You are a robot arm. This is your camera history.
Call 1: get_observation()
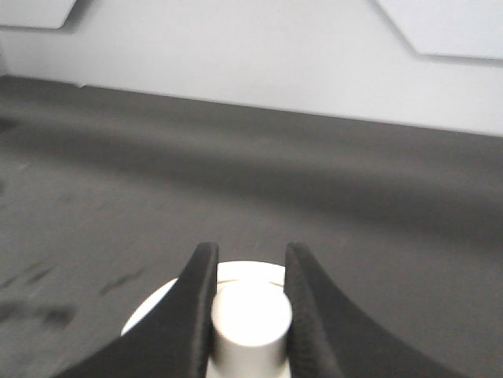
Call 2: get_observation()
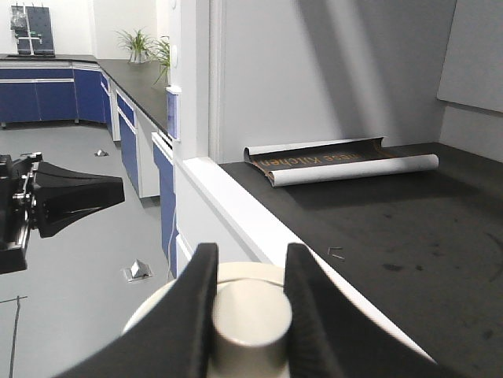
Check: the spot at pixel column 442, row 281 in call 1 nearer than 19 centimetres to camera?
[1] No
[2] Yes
[1]
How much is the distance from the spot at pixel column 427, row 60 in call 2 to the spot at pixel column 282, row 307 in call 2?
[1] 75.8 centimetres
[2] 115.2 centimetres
[2]
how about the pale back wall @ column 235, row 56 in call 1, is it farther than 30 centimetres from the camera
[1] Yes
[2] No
[1]
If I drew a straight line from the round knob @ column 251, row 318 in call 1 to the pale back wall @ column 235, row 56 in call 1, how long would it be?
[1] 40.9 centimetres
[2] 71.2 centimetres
[2]
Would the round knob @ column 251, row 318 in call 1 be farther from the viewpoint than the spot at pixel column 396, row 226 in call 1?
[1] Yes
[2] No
[2]
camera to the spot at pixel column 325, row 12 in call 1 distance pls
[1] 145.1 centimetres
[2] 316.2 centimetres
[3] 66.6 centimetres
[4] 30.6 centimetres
[3]
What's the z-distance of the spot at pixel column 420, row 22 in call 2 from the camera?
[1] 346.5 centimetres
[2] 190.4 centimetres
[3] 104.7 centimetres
[3]
